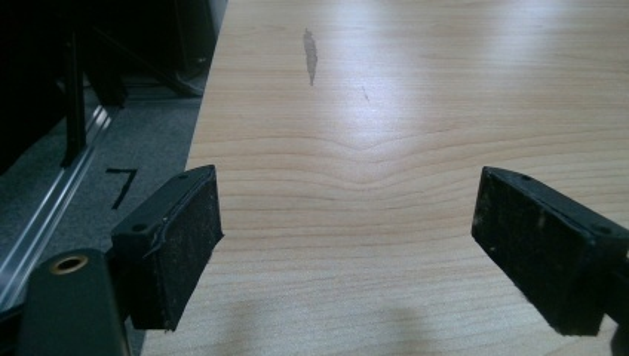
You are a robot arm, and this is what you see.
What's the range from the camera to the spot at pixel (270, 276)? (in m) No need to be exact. 0.15m
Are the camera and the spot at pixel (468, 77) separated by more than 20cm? yes
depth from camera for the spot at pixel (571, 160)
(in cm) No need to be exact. 20cm
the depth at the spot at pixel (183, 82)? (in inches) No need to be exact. 50in
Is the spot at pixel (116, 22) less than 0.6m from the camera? no
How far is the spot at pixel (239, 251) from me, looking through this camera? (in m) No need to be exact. 0.16m
